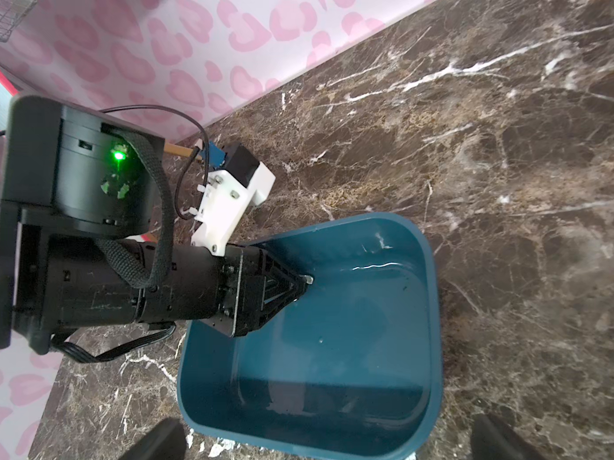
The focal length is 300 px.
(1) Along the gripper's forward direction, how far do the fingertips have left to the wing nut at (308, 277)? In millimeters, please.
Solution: 217
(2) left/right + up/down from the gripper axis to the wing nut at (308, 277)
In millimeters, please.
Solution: 17 to the left / 65 down
